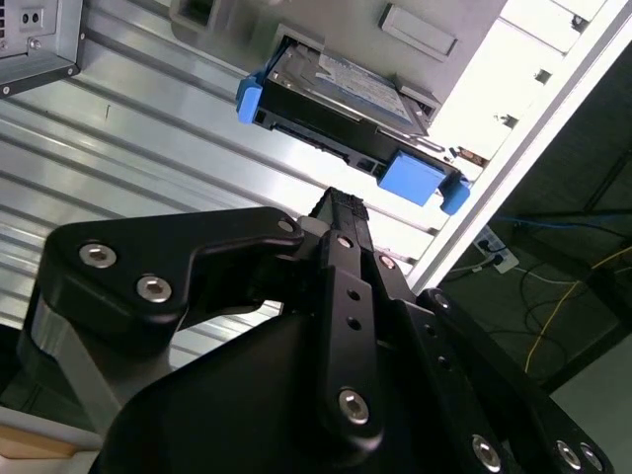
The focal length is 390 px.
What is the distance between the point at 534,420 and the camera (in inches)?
3.51

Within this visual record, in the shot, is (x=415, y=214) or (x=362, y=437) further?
(x=415, y=214)

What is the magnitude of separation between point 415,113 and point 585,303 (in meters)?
1.575

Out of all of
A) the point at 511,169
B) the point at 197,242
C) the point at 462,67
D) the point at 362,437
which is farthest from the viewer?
the point at 511,169

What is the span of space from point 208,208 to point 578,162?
3.927 feet

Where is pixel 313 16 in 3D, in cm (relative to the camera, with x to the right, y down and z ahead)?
(-0.1, -15.8, 28.2)

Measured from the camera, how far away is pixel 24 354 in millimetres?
82

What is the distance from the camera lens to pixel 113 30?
298 mm

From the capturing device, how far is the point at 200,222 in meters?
0.098

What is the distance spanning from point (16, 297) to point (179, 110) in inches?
12.35

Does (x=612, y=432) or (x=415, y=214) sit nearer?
(x=415, y=214)

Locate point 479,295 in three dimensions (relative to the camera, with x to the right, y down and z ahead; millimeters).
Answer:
(614, 229, 1452)

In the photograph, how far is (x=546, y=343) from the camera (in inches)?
61.84

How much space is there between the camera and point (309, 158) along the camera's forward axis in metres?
0.351

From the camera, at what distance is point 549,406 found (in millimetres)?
95

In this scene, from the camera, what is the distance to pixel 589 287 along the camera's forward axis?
1.324 meters

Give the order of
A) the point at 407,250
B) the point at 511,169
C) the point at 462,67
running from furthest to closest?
the point at 407,250 → the point at 511,169 → the point at 462,67

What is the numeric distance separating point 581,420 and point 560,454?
6.299 feet

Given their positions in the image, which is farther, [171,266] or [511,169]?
[511,169]

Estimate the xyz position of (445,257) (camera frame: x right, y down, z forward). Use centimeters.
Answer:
(13.4, 2.4, 39.9)

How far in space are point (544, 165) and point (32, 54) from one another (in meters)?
1.267

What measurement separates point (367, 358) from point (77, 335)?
2.13 inches

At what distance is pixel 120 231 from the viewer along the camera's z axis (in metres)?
0.081
